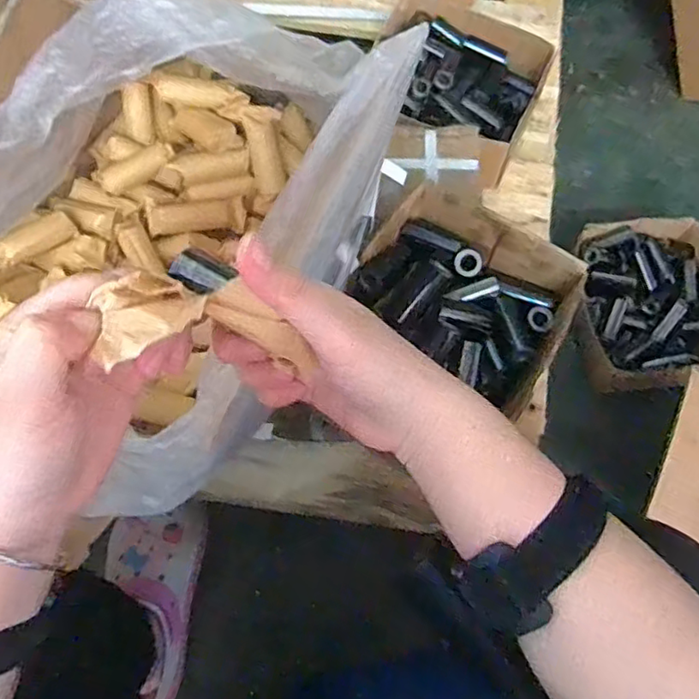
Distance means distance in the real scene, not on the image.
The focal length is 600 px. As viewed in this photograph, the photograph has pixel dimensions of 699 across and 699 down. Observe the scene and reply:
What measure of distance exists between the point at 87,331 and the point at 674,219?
747 millimetres

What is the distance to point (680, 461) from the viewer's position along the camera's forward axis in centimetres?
55.5

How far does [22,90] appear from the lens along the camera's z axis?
387 mm

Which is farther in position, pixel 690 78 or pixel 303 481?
pixel 690 78

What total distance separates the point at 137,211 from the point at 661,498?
0.526 m

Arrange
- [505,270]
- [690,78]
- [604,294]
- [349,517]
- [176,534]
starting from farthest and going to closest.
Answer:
[690,78], [604,294], [176,534], [349,517], [505,270]

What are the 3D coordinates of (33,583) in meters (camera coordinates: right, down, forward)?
(-0.131, 0.097, 0.249)

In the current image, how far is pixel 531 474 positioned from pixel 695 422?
16.16 inches

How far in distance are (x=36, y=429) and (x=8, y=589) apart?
0.261ft

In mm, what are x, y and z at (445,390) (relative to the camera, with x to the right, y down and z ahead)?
(40, 17, 251)

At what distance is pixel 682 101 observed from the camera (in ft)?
2.829

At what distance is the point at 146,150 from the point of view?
1.597 feet

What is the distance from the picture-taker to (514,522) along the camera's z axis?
0.246 metres

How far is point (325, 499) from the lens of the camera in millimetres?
596

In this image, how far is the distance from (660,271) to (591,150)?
0.831ft

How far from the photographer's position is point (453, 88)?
2.177 feet

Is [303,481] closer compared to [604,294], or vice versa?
[303,481]

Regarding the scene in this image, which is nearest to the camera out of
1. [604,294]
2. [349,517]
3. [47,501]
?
[47,501]

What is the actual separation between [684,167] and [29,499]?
93.9cm

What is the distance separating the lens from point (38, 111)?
39.6cm

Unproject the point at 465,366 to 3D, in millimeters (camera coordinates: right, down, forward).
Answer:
(86, 12, 444)

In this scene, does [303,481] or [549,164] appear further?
[549,164]

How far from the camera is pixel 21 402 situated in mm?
203
